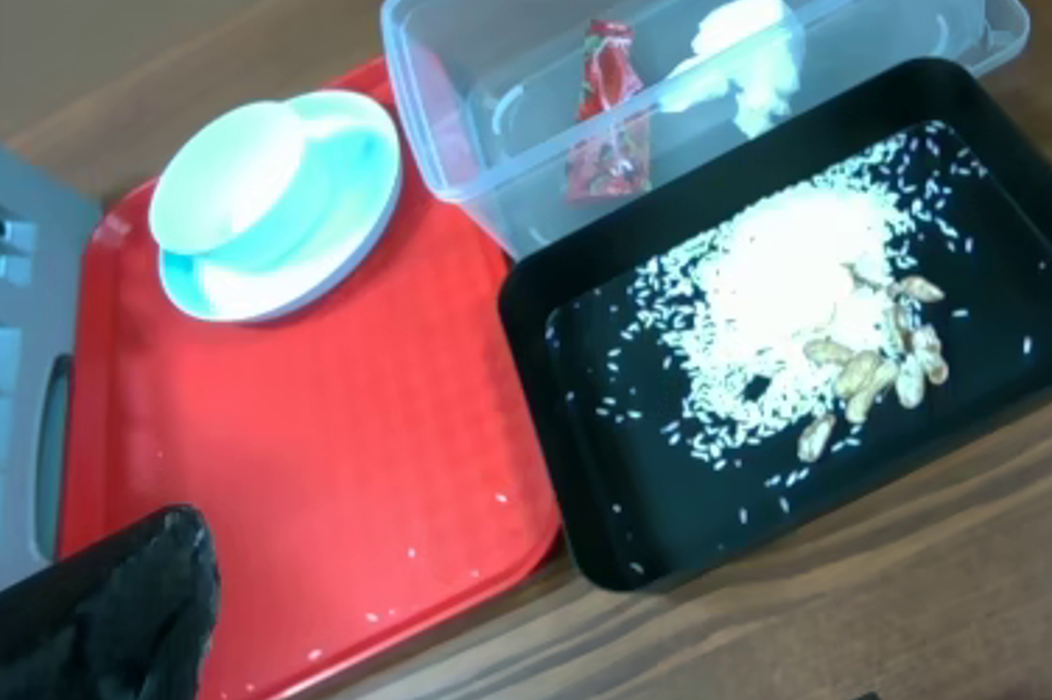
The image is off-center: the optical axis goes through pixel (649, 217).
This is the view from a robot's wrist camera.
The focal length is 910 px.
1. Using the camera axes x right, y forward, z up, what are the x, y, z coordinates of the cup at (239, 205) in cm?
-25.1, 55.4, 0.7
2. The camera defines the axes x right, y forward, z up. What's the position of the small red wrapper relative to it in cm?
-1.9, 45.9, 2.9
